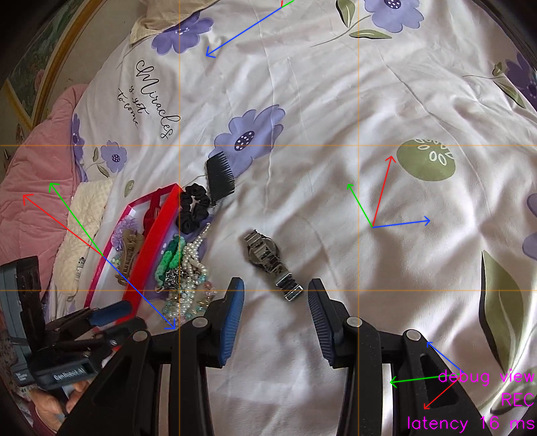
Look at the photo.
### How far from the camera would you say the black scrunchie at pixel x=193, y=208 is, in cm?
Maybe 30.4 cm.

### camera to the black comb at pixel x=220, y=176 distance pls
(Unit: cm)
That's 33.3 cm.

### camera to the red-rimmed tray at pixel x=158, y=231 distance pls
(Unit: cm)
The red-rimmed tray at pixel x=158, y=231 sits about 28.3 cm away.

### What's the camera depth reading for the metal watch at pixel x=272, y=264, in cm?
The camera is 18.6 cm from the metal watch at pixel x=272, y=264.

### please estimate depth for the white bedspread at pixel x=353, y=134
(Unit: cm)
Somewhere near 21.9 cm.

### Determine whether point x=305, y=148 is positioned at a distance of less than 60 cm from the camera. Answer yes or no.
yes

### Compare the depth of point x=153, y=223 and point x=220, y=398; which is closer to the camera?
I'd say point x=220, y=398.

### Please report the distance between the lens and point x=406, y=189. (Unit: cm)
Looks like 15.4 cm.

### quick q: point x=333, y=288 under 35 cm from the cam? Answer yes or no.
yes

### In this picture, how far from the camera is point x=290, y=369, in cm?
Somewhere near 11.7 cm.

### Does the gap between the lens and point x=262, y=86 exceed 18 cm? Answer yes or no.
yes

